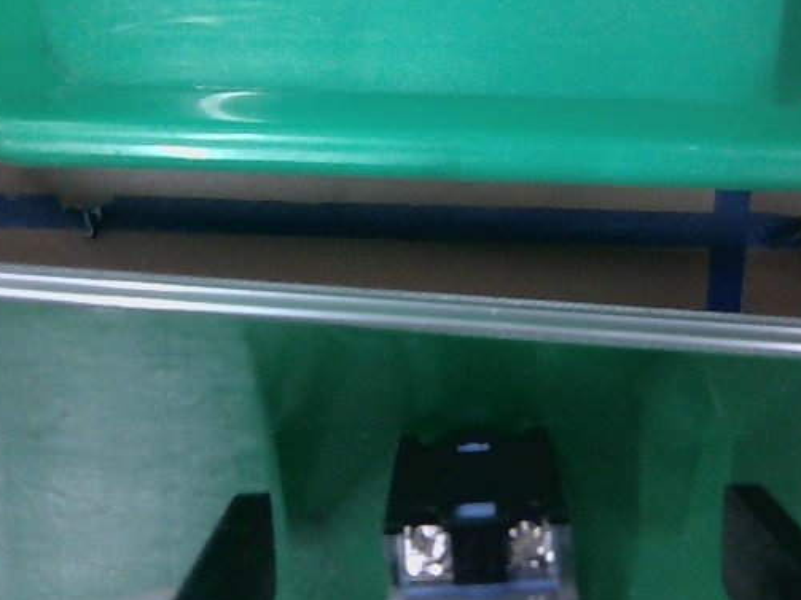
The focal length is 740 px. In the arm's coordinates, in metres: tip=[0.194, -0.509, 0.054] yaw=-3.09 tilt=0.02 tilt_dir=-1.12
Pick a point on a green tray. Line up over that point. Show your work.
Green tray: pixel (588, 19)
Going straight down, the gripper lands at: (492, 505)
Error right in the image ≈ 0.030 m
Error up in the image ≈ 0.112 m
Image right, in the arm's axes = (cos(yaw), sin(yaw)) = (cos(-3.09), sin(-3.09)) = (-0.999, -0.052)
Image up, in the arm's axes = (-sin(yaw), cos(yaw)) = (0.052, -0.999)
Move = error right × image right + error up × image up = 0.030 × (-0.999, -0.052) + 0.112 × (0.052, -0.999) = (-0.024, -0.113) m
Goal = tip + move = (0.194, -0.509) + (-0.024, -0.113) = (0.170, -0.622) m
Distance to move = √((-0.024)² + (-0.113)²) = 0.116 m
Already lined up (within 0.02 m)? 0.116 ≥ 0.02, so no
